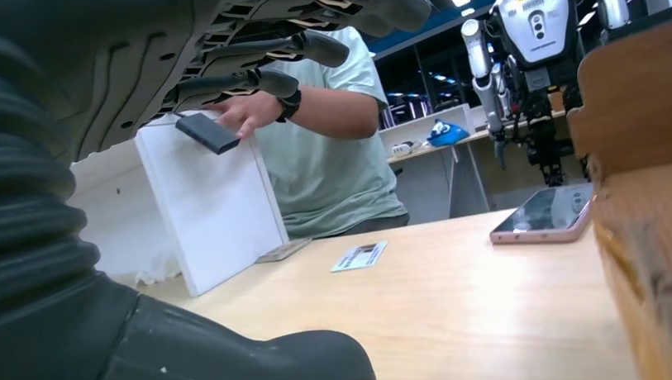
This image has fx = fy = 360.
Distance of the point at x=324, y=156 from the lens?
1: 22 centimetres 2: 45 centimetres 3: 91 centimetres 4: 11 centimetres
-> 3
Need depth of the point at x=342, y=157 from the camera.
1: 92 centimetres 2: 199 centimetres
-> 1
please estimate depth for the point at x=340, y=188
1: 46 centimetres 2: 92 centimetres 3: 23 centimetres
-> 2
